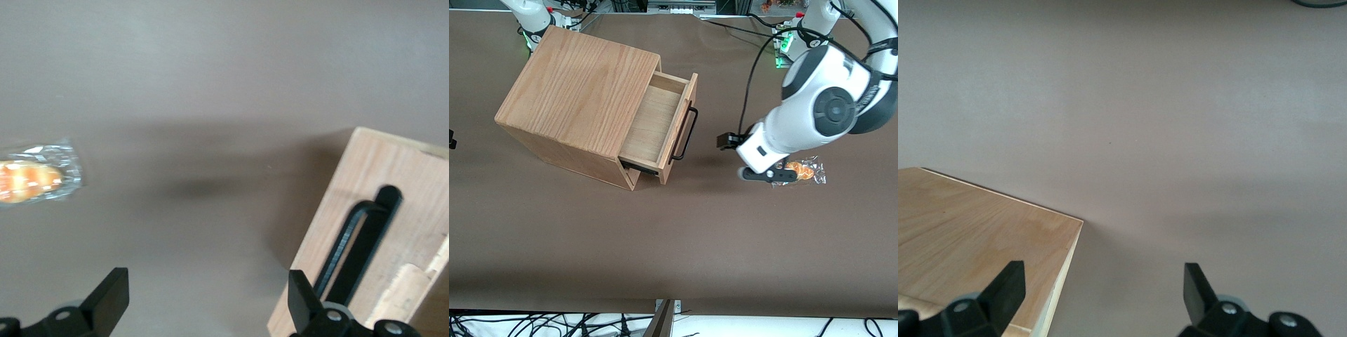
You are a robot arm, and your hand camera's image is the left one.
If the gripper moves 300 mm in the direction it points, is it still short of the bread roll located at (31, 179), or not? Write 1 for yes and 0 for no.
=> 0
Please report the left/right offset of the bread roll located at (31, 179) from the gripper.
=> 0.269 m to the left
